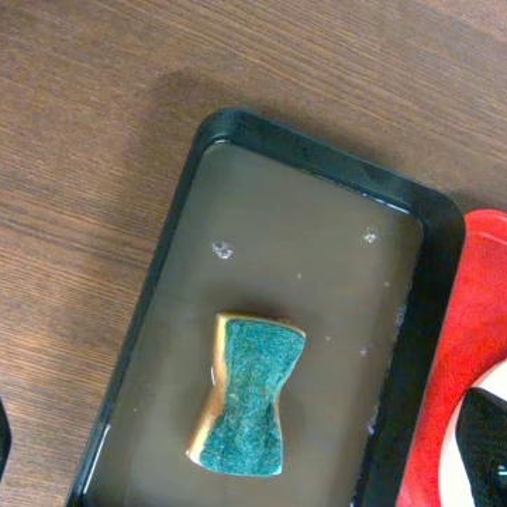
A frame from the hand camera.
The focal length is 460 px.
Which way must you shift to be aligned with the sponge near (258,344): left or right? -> Right
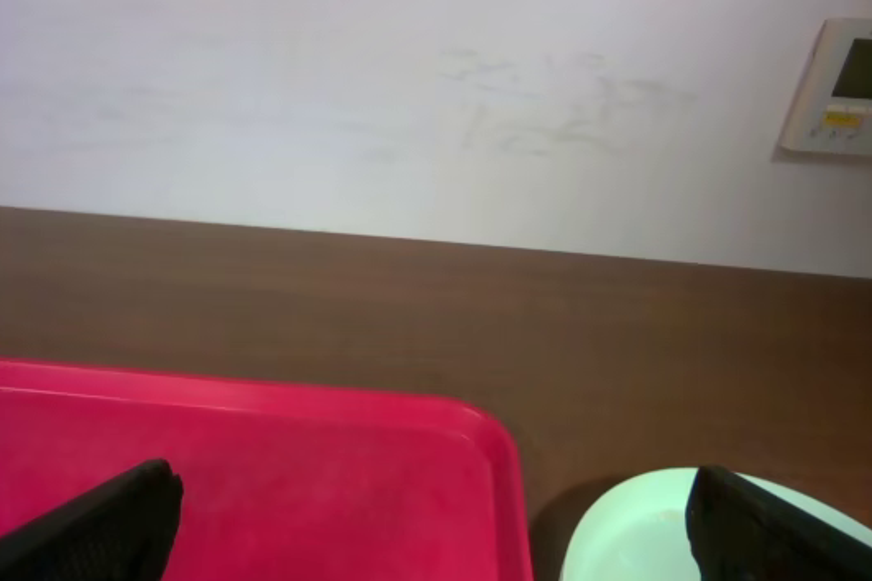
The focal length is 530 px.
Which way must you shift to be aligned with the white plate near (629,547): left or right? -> Right
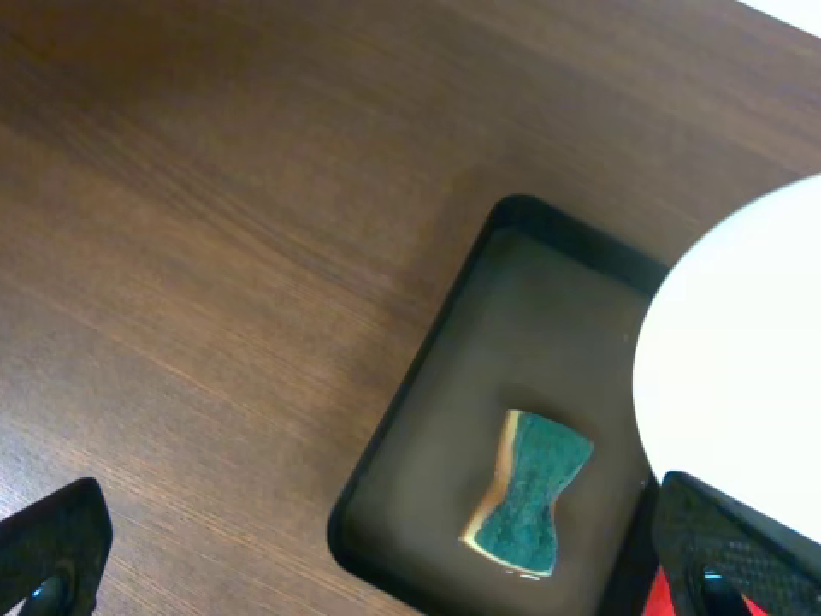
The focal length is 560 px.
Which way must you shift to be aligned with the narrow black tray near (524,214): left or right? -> Right
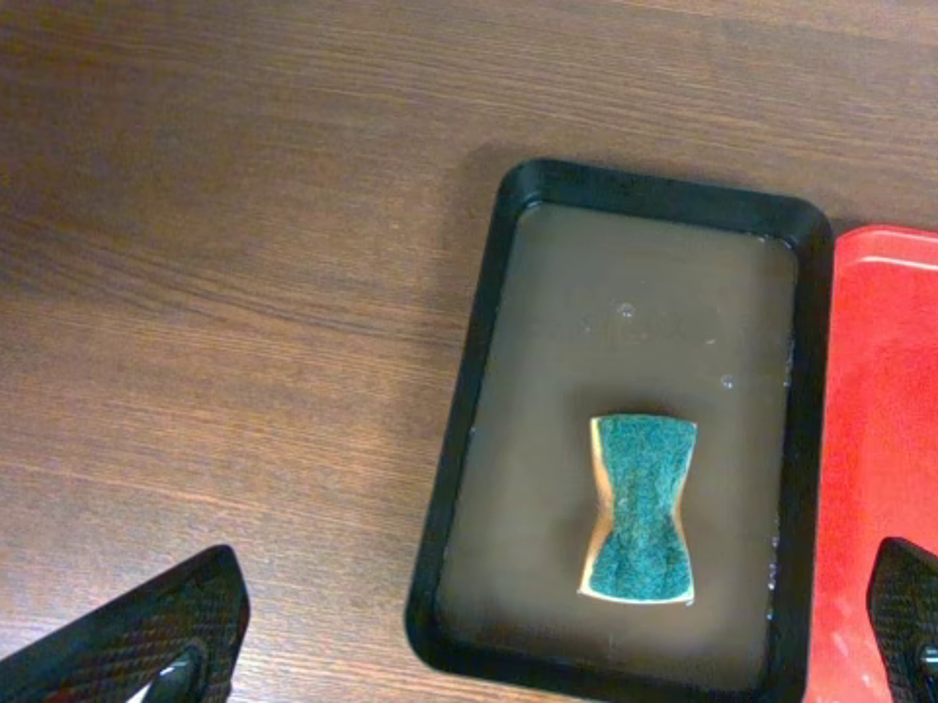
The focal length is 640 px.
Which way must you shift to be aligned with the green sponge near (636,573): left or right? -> Right
